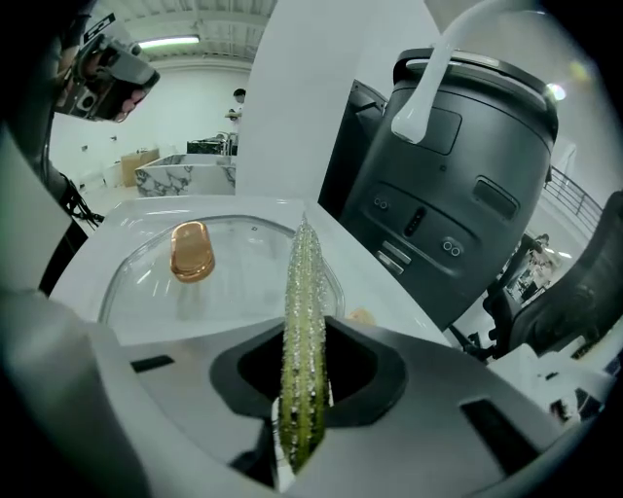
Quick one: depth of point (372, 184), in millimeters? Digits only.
444
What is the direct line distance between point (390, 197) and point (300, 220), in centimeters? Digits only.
29
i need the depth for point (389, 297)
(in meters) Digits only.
0.18
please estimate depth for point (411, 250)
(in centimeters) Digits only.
37
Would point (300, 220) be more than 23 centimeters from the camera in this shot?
yes
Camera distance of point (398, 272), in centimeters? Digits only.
41
